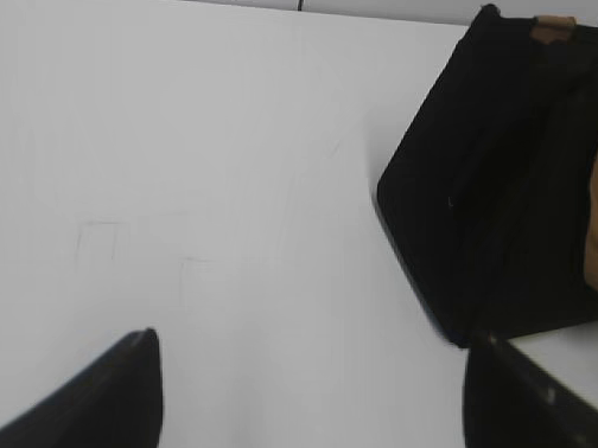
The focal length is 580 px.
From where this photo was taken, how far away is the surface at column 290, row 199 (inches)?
19.6 in, roughly.
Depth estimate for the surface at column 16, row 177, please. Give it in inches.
That's 18.5 in.
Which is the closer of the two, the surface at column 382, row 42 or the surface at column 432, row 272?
The surface at column 432, row 272, it seems.
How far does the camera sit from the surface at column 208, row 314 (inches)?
Approximately 16.6 in.
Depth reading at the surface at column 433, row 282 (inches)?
16.8 in from the camera.
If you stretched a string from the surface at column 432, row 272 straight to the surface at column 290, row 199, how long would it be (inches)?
Roughly 5.5 in.
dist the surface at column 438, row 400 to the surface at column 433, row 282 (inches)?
I'd say 3.3 in.
